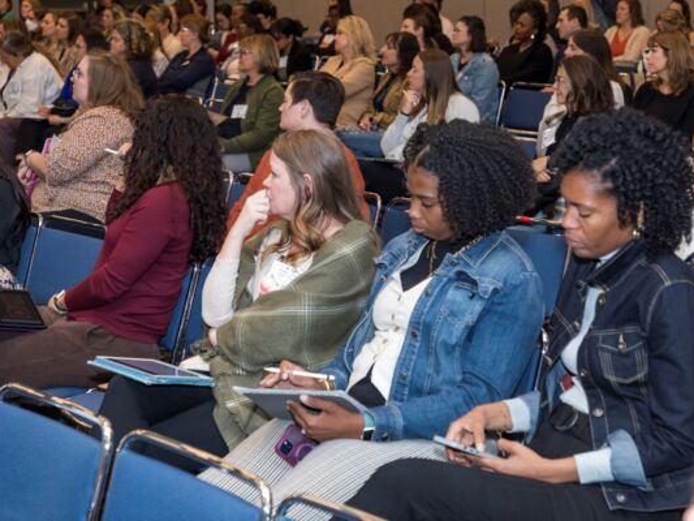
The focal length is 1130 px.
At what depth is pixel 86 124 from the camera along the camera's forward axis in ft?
15.9

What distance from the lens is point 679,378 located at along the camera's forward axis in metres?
2.23

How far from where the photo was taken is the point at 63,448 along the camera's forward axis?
2.35m

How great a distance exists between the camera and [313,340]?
305 cm

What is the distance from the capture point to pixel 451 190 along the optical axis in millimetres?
2705

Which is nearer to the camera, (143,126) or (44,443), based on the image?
(44,443)

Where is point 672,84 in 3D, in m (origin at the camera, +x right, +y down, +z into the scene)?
(1.79, -0.97, 6.23)

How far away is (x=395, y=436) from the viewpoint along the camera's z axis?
2.62m

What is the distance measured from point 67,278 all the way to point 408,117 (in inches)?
110

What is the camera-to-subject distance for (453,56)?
8357 mm

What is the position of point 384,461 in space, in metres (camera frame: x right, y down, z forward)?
(0.09, 0.46, 2.57)

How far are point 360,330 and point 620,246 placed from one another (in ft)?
2.53

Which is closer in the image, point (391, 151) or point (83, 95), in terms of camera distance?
point (83, 95)

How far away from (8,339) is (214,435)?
2.92ft

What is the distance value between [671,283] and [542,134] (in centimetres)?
361

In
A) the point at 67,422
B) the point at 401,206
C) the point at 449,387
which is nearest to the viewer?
the point at 449,387

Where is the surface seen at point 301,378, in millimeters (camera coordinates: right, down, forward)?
(-115, 298, 2853)

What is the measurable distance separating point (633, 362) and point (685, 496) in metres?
0.29

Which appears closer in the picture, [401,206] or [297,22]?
[401,206]

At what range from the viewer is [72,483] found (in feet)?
7.65

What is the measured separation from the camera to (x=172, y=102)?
12.4 feet

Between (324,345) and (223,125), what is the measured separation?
4.16 meters

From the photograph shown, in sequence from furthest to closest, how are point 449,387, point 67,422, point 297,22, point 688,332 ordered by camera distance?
point 297,22 → point 67,422 → point 449,387 → point 688,332
